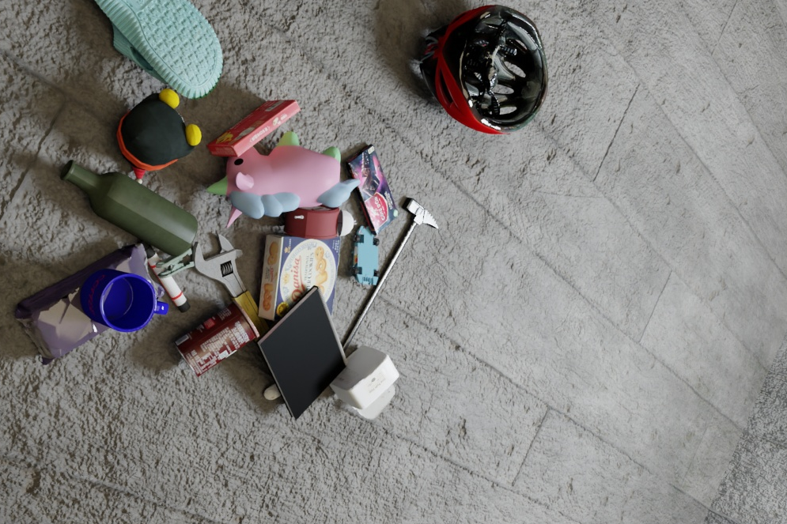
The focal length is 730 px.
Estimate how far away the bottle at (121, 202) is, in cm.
105.1
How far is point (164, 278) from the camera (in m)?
1.118
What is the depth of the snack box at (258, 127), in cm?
112.8
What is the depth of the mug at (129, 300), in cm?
101.1
